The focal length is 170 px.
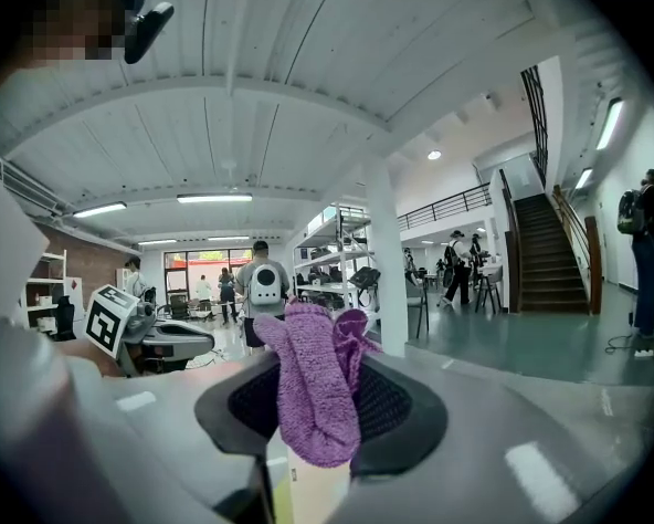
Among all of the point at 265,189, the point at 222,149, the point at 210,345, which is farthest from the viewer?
the point at 265,189

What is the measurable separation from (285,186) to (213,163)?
1.289m

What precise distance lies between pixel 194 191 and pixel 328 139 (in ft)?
7.520

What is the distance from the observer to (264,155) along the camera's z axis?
1961 millimetres

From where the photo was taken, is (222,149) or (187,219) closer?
(222,149)

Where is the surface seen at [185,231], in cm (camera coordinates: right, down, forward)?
(-368.7, -82.9, 351.1)

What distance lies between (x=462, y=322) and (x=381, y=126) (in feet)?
9.183

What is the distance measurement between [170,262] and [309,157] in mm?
5694

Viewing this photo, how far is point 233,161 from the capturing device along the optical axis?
1612 mm

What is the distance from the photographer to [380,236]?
1871mm

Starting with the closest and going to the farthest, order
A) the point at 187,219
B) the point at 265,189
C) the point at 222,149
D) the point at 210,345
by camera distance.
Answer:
the point at 210,345, the point at 222,149, the point at 265,189, the point at 187,219

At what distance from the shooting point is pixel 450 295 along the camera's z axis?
120.21 inches

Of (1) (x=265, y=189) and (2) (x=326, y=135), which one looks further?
(1) (x=265, y=189)

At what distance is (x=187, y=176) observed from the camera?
191.3cm

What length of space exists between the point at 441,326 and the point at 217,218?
200.75 inches

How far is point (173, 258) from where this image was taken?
173.02 inches

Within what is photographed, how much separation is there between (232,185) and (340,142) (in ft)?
6.157

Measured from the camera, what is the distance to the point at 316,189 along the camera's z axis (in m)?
3.117

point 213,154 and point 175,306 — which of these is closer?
point 213,154

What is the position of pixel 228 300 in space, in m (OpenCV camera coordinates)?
(-2.861, 1.091, 4.305)

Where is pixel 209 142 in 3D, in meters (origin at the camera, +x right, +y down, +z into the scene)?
(-1.374, -1.438, 1.478)

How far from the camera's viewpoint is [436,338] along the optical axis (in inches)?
67.78

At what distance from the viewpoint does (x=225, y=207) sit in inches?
127.32
